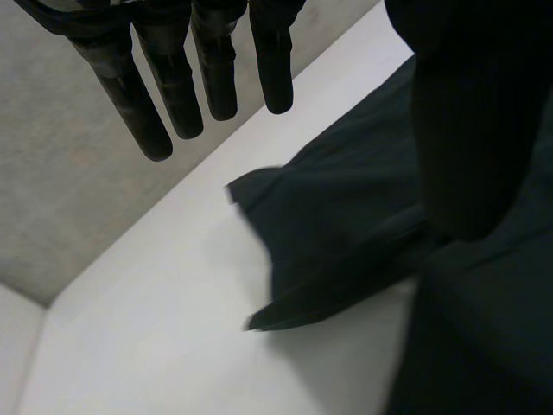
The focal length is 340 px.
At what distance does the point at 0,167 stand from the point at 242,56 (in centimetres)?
45.7

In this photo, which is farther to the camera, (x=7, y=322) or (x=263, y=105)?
(x=263, y=105)

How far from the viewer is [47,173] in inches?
22.78

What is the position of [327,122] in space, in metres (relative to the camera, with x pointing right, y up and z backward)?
(0.077, 0.136, -0.523)

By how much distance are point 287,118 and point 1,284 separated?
0.590 meters

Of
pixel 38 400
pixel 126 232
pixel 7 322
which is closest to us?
pixel 38 400

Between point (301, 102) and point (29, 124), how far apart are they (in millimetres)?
455

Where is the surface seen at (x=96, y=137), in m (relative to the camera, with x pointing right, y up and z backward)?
(-0.317, 0.127, -0.591)

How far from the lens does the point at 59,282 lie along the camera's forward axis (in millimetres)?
642

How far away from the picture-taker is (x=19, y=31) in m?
0.505

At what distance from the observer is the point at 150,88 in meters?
0.602

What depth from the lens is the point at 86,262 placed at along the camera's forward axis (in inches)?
25.58

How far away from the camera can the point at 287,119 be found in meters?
0.602

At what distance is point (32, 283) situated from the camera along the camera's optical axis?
625mm

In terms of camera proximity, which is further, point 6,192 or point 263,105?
point 263,105

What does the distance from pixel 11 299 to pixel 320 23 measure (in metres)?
0.778

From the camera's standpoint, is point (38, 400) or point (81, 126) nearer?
point (38, 400)

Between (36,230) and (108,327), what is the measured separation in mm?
254

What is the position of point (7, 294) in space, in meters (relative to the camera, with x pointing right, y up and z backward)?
(-0.473, -0.147, -0.589)

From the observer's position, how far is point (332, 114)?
1.733 feet

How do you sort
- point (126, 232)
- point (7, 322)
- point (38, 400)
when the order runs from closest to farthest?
1. point (38, 400)
2. point (7, 322)
3. point (126, 232)

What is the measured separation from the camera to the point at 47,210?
1.958 feet
